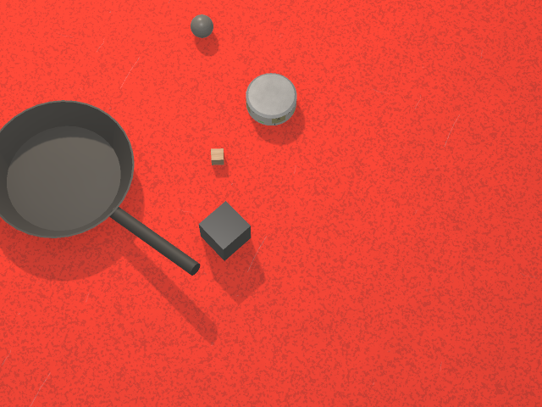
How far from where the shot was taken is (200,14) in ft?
5.36

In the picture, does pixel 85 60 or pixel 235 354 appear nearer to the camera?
pixel 235 354

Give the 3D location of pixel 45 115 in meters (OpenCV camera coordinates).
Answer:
(-0.373, -0.145, 1.565)

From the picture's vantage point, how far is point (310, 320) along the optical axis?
1471 mm

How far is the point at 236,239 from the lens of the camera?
4.807 feet

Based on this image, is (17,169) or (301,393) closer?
(301,393)

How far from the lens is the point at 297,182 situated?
5.104 feet

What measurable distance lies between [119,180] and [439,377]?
0.60 meters

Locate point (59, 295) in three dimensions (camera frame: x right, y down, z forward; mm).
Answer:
(-330, 144, 1481)

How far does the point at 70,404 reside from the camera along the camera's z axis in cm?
142.0

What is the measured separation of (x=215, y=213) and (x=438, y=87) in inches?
17.91

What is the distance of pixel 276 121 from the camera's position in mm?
1576

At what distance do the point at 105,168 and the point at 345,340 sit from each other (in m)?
0.48

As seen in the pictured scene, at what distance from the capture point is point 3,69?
1.63m

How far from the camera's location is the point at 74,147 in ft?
5.15

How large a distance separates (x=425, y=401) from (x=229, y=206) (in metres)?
0.42

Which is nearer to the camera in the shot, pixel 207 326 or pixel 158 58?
pixel 207 326

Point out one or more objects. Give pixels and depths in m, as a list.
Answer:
- can [271, 99]: 1.572 m
- pan [70, 175]: 1.552 m
